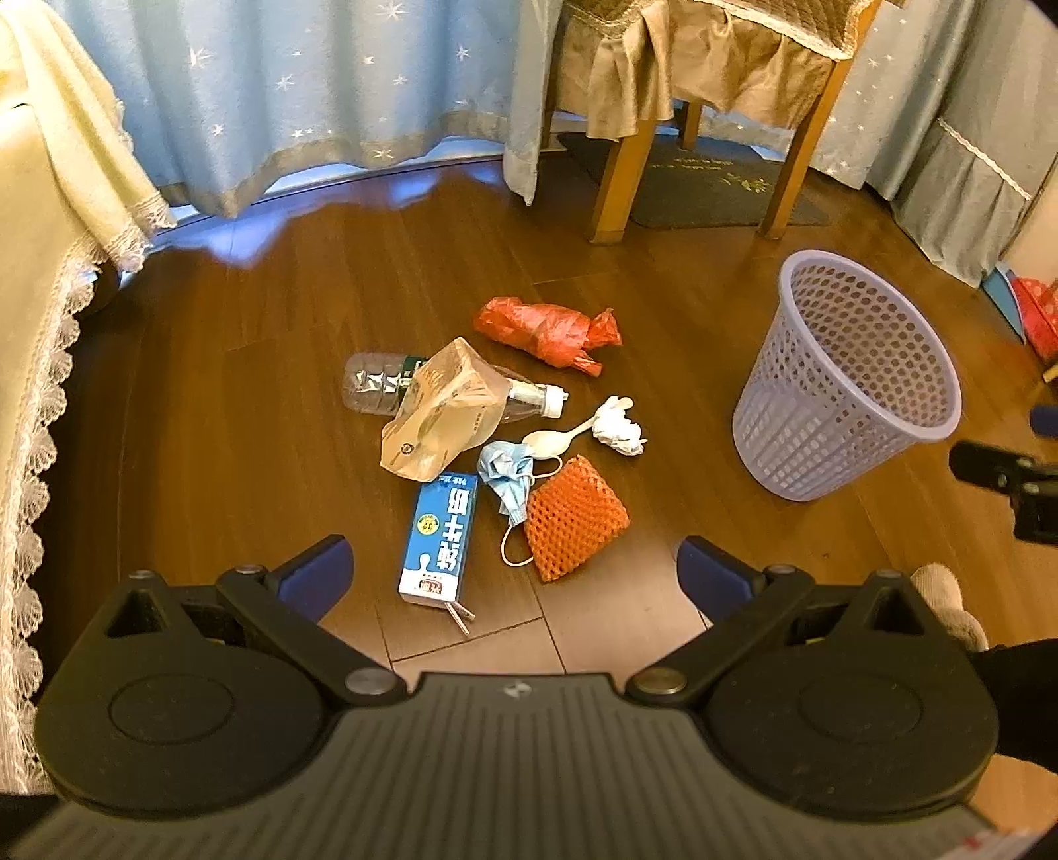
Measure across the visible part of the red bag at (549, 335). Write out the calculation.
Actual size ≈ 17.2 cm
Endpoints: (474, 327), (621, 344)
Apparent size = √((621 - 474)² + (344 - 327)²) = 148 px
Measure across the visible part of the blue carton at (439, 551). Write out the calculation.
Actual size ≈ 5.3 cm
Endpoints: (405, 550), (467, 553)
Apparent size = √((467 - 405)² + (553 - 550)²) = 62 px
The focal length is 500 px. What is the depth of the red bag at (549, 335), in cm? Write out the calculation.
Depth = focal length × actual size / apparent size = 500 × 17.2 / 148 = 58.1 cm
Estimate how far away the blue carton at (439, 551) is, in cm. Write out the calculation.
Depth = focal length × actual size / apparent size = 500 × 5.3 / 62 = 42.7 cm
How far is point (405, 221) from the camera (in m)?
0.730
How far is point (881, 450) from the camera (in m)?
0.367
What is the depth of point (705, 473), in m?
0.524
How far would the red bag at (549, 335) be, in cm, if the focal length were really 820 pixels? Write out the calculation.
Depth = focal length × actual size / apparent size = 820 × 17.2 / 148 = 95.3 cm
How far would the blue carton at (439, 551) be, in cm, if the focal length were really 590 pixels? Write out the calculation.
Depth = focal length × actual size / apparent size = 590 × 5.3 / 62 = 50.4 cm
